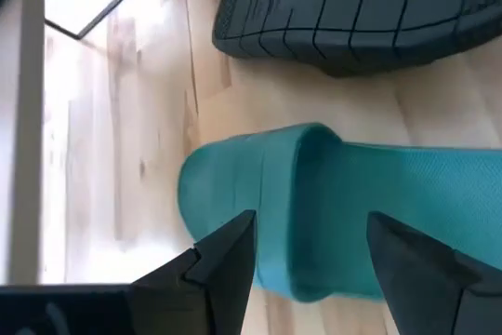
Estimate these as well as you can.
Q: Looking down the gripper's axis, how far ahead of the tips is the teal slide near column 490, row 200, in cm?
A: 5.8 centimeters or so.
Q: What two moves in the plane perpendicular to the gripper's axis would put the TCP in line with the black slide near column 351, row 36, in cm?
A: It's 2.9 centimeters to the right and 6.9 centimeters up.
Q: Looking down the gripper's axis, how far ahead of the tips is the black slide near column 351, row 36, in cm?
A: 9.8 centimeters or so.
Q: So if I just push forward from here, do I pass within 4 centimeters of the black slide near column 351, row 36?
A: No.
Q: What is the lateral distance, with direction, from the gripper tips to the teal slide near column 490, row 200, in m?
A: Just about 0.107 meters to the right.
